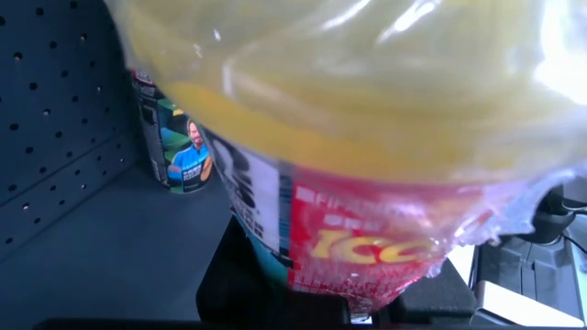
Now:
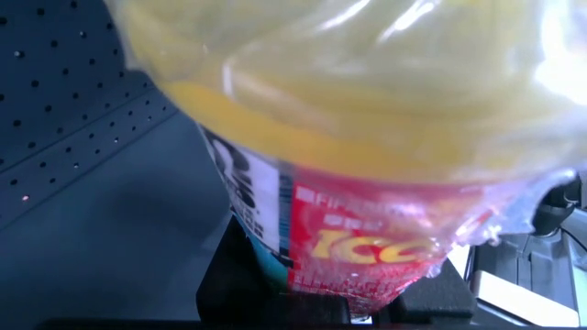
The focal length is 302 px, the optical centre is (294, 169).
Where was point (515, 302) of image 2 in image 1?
[520, 311]
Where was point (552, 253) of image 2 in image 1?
[555, 261]
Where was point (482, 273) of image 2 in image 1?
[486, 283]
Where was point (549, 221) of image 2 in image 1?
[551, 228]
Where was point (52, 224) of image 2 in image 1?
[62, 245]
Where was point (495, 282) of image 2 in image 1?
[499, 292]
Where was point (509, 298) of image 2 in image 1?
[513, 308]
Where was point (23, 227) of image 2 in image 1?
[34, 249]
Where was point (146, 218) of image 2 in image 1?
[152, 237]
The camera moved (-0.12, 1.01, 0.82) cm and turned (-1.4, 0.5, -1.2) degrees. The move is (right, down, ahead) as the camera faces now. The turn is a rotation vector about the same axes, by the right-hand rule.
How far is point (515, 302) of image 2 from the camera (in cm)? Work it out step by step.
In image 1: (520, 311)
Lens distortion: small
With the camera's turn undone = (520, 311) rotated by (1.4, -0.5, 1.2) degrees = (511, 306)
Shift in x = 511 − 515 = -4 px, too small to triangulate
Depth by eye ≈ 42.6 cm
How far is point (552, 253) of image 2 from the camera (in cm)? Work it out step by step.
In image 1: (555, 261)
Lens distortion: small
With the camera's turn undone = (555, 261) rotated by (1.4, -0.5, 1.2) degrees = (547, 258)
Shift in x = 547 − 552 = -5 px, too small to triangulate
Depth by eye ≈ 49.4 cm
